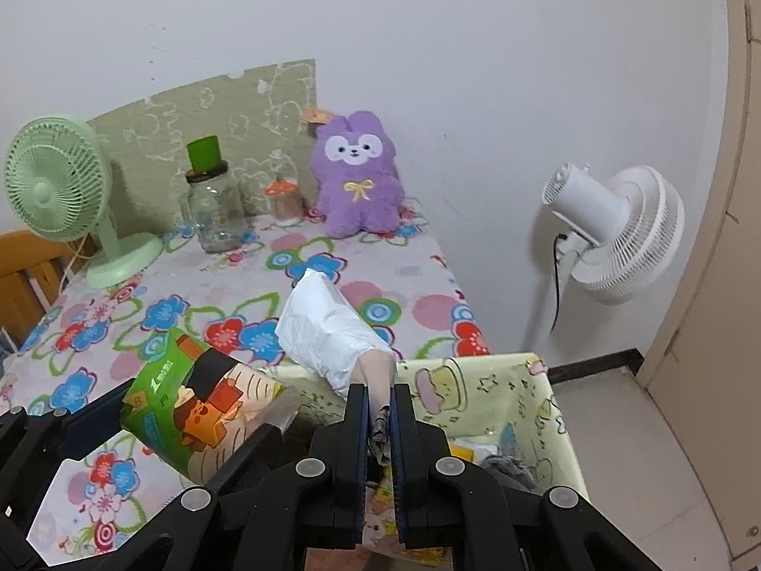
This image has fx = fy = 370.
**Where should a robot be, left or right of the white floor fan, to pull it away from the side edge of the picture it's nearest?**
left

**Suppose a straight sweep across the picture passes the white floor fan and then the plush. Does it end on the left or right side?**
left

